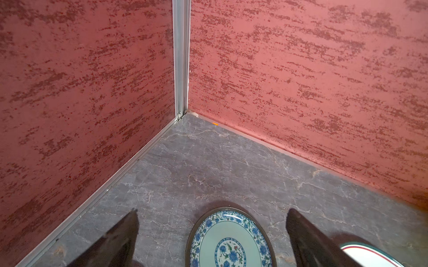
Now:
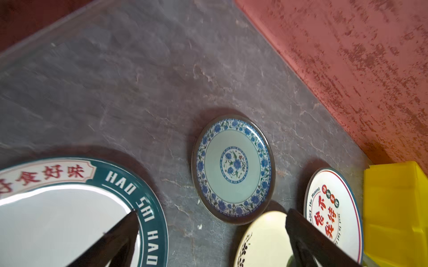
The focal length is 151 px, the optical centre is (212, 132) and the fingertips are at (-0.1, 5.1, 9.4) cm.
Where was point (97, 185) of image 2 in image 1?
out of view
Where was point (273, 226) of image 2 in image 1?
out of view
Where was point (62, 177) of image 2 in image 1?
out of view
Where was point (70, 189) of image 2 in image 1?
out of view
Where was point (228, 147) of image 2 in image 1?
[222, 240]
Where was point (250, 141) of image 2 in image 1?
[243, 228]
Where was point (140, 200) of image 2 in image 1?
out of view
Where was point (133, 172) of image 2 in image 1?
out of view
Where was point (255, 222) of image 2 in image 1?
out of view
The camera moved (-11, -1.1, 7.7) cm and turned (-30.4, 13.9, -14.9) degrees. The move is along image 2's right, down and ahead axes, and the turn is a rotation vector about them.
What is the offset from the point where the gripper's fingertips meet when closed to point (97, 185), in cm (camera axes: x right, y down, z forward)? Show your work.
Same point in image 1: out of view, so can't triangulate
Depth by eye: about 15.4 cm
Right of the camera: about -11.8 cm
Down from the camera: about 5.1 cm
From the fingertips = (right, down, depth) - fingertips = (-11.8, 5.1, 15.4) - (-0.1, 5.1, 9.4) = (-11.7, 0.0, 6.0) cm
Between the fingers? no
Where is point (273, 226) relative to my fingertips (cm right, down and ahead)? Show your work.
Same point in image 1: out of view, so can't triangulate
Depth by eye: about 24.4 cm
Right of the camera: about 9.9 cm
Down from the camera: about 14.3 cm
From the fingertips = (right, down, depth) - fingertips = (9.9, 14.3, 24.4) - (-0.1, 5.1, 9.4) = (10.0, 9.2, 15.0) cm
Between the fingers? no
